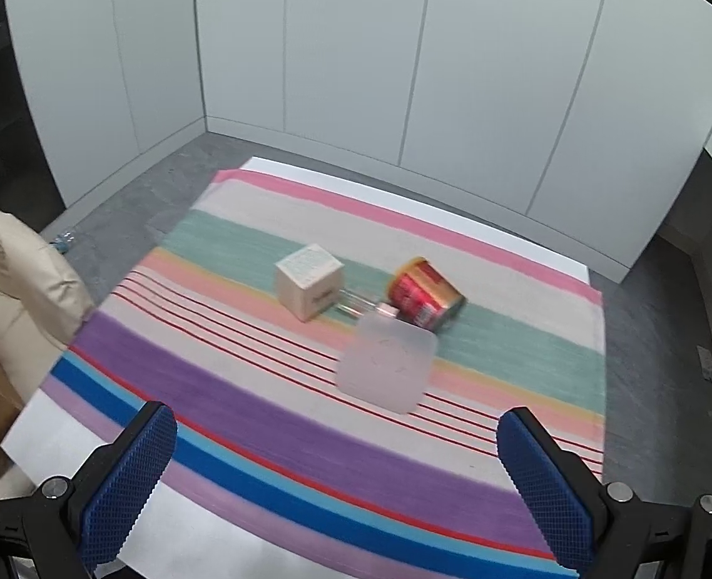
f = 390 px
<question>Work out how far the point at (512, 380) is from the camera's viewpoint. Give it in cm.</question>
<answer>~36.7 centimetres</answer>
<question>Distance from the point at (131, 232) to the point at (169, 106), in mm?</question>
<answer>~576 millimetres</answer>
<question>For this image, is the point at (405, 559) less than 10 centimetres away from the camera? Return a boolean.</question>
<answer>False</answer>
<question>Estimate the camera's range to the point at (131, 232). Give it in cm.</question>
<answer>~109.4 centimetres</answer>
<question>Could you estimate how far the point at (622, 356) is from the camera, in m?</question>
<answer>~0.971 metres</answer>
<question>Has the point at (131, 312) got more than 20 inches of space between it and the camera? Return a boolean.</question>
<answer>False</answer>
